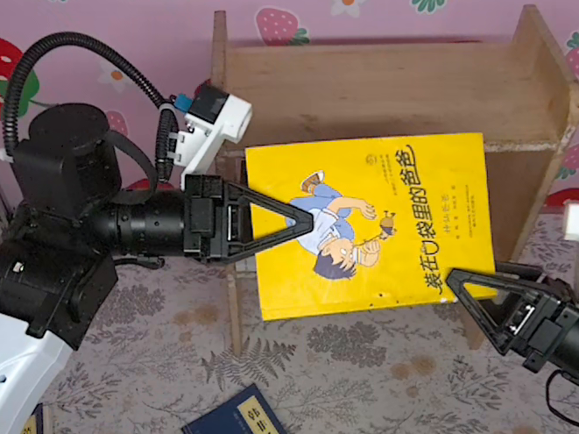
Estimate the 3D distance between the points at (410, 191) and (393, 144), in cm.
4.3
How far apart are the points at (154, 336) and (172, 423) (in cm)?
16.5
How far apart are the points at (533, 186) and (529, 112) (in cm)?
8.7
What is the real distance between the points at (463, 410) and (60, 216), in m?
0.719
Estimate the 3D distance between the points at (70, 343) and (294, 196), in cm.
21.3
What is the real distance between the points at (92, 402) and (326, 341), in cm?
38.4
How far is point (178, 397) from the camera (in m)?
0.987
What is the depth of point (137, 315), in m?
1.094
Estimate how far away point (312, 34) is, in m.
1.010
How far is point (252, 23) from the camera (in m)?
0.990
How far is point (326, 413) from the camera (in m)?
0.973
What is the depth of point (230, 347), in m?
1.033
